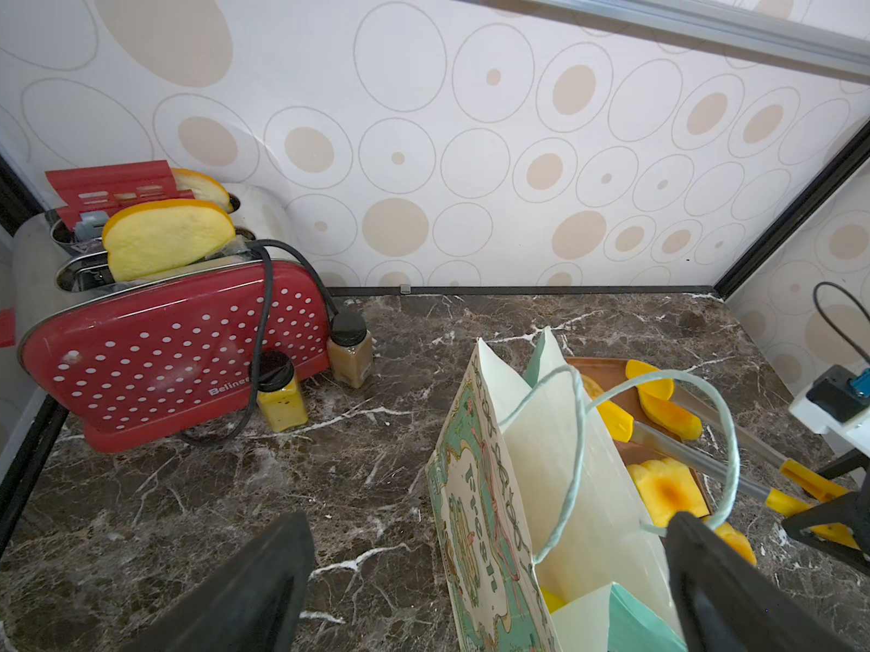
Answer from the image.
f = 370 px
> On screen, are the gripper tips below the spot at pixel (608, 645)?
No.
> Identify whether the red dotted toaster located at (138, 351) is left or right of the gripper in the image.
The red dotted toaster located at (138, 351)? left.
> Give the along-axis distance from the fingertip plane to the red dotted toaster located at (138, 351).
The red dotted toaster located at (138, 351): 22.8 cm.
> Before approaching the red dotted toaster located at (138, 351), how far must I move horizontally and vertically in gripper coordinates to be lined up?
The gripper should go 31.9 cm left and 8.4 cm down.
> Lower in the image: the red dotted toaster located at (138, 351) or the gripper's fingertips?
The gripper's fingertips are lower in the image.
